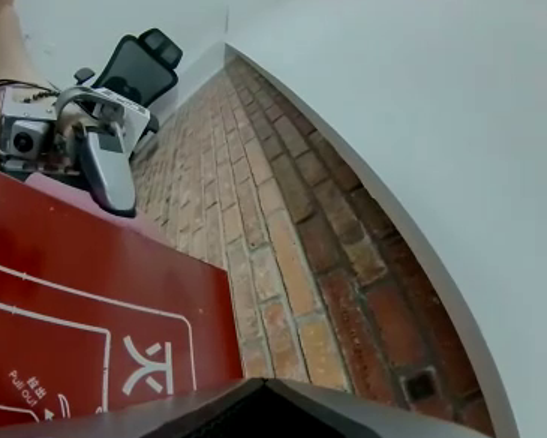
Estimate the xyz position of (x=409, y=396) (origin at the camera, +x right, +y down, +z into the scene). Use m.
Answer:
(0.172, 0.206, 0.197)

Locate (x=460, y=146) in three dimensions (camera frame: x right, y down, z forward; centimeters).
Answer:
(18.6, -8.1, 19.5)

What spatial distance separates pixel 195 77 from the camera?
1.880m

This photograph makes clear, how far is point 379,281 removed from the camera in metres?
0.304

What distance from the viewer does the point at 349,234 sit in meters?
0.374

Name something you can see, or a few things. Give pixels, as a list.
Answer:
- box (45, 309)

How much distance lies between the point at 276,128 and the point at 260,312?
56.1 cm

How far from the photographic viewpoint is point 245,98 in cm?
103.9

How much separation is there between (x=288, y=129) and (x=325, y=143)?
0.170m

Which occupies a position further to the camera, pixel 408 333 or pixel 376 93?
pixel 376 93

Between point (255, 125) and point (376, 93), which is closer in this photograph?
point (376, 93)

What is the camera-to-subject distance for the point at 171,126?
5.589 feet

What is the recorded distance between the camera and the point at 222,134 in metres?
0.941

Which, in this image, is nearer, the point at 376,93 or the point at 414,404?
the point at 414,404

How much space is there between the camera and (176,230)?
2.390 ft

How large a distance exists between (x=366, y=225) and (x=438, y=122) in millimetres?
190

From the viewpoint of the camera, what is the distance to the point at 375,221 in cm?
36.1
